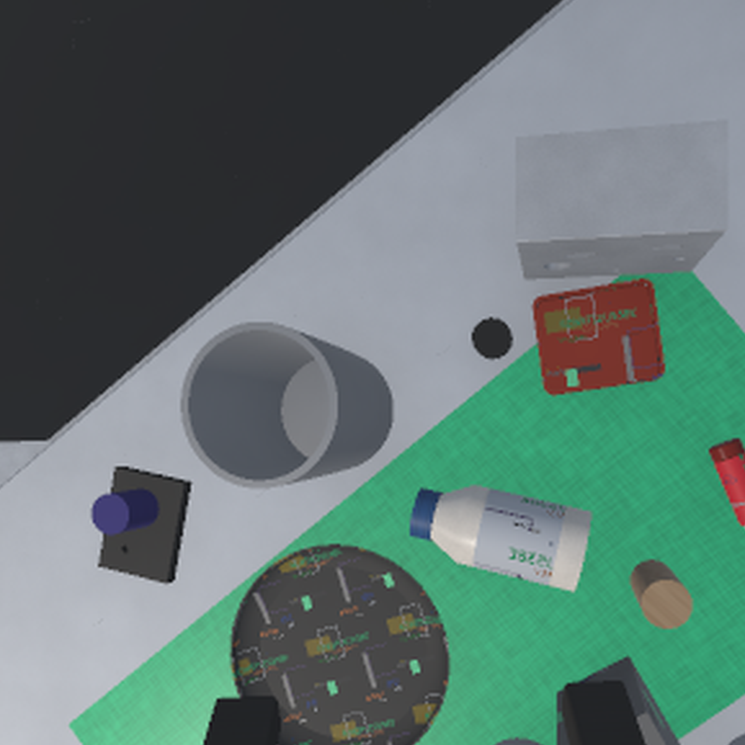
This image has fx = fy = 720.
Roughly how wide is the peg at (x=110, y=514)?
~26 mm
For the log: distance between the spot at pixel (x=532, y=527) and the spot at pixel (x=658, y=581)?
~72 mm
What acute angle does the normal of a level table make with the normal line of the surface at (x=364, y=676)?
~0°
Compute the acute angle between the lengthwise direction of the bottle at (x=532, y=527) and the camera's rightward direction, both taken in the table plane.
~12°
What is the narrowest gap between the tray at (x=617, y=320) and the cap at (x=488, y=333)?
~15 mm
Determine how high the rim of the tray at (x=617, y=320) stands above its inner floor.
~8 mm
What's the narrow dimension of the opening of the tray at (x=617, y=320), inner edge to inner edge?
~55 mm
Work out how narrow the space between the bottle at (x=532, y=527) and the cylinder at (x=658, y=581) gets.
~33 mm
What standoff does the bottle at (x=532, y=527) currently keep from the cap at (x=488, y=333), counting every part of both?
~78 mm
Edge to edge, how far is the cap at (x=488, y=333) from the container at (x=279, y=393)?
~61 mm
